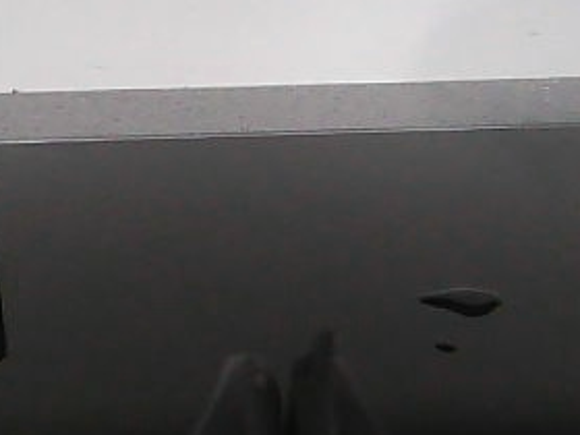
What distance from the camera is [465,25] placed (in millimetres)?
557

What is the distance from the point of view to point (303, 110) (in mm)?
518

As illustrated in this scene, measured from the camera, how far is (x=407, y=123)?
0.499 m

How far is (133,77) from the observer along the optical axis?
21.88 inches

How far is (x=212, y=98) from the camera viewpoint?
0.542 metres

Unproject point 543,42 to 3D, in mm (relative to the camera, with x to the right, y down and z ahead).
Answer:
(142, -98, 564)

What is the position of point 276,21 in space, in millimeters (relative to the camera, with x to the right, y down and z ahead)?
(-7, -107, 549)

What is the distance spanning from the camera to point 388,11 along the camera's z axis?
1.806 feet

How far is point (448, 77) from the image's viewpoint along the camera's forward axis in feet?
1.863

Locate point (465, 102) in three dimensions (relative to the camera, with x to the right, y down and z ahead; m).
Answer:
(0.092, -0.060, 0.530)

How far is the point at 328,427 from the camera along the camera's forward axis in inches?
3.67

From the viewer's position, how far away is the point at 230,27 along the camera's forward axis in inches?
21.57
